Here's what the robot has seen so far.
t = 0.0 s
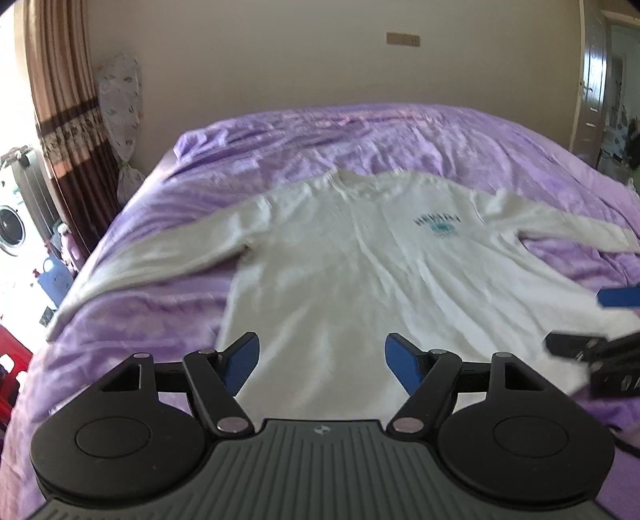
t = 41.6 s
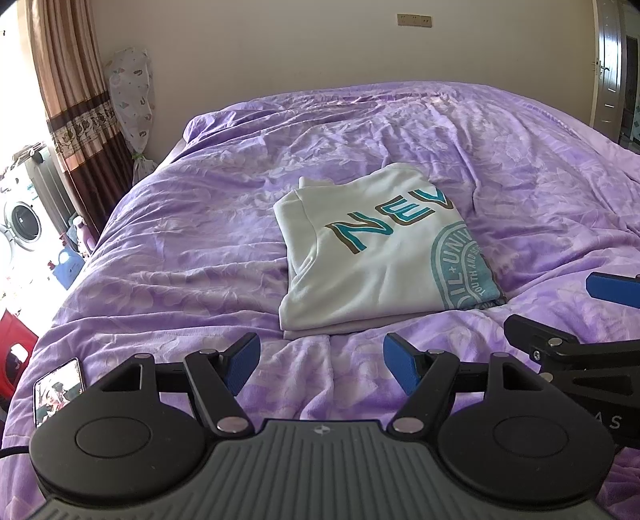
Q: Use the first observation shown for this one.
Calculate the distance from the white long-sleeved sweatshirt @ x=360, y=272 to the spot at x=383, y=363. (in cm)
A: 16.7
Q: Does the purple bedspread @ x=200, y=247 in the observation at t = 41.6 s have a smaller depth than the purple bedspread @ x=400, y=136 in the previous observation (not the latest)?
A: Yes.
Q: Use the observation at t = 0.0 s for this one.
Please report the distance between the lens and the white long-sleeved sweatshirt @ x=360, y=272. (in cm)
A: 43.2
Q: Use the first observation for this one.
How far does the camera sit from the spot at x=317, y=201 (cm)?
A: 59.5
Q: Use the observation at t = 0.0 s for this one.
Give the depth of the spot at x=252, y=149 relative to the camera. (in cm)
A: 80.5
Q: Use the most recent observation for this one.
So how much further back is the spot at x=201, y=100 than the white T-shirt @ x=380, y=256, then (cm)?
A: 134.4
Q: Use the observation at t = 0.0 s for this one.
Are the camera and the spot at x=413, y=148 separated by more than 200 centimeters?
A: No.
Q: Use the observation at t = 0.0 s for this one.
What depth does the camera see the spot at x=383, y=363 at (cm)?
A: 29.2
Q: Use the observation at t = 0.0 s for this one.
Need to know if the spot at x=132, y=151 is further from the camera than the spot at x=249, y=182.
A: Yes.
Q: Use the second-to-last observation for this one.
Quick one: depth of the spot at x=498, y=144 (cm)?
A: 79.6
